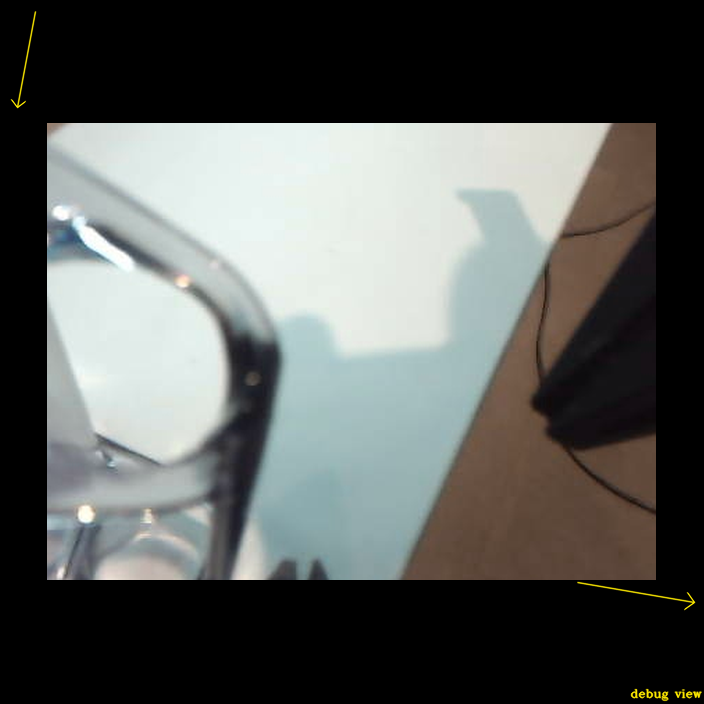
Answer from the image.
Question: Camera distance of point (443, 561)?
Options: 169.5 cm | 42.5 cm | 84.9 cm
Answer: 84.9 cm

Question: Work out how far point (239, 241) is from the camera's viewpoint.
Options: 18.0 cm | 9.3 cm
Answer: 18.0 cm

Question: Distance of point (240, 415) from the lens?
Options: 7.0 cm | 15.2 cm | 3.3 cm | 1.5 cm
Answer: 15.2 cm

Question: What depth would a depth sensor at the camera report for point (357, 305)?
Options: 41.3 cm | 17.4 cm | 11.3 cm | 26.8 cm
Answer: 17.4 cm

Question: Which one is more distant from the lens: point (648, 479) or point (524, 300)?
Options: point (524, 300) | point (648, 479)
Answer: point (648, 479)

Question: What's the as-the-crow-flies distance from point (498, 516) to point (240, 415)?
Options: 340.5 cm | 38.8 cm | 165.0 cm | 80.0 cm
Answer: 80.0 cm

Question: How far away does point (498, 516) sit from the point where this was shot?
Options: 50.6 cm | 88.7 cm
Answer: 88.7 cm

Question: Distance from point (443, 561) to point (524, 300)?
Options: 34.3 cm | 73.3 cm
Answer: 73.3 cm

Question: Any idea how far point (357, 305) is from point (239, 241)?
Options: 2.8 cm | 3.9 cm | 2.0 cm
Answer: 3.9 cm

